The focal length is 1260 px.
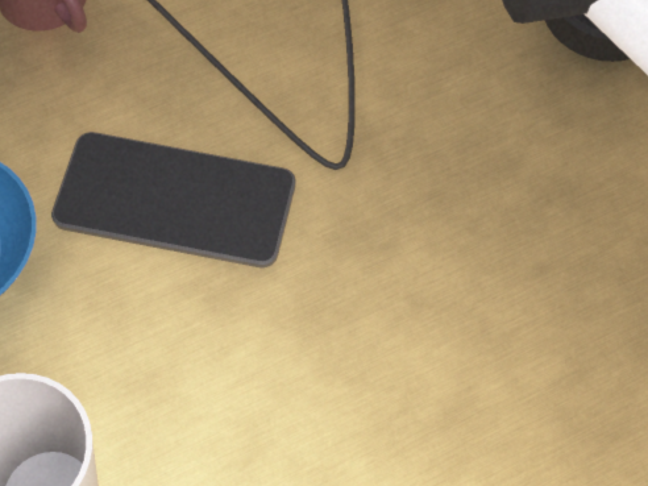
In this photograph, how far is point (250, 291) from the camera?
0.84m

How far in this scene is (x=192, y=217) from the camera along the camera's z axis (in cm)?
85.0

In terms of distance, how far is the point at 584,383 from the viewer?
80.8 centimetres

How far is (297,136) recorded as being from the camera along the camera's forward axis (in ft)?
2.89

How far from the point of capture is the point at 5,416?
2.409 feet

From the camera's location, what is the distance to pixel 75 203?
85.5 centimetres

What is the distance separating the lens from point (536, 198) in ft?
2.84
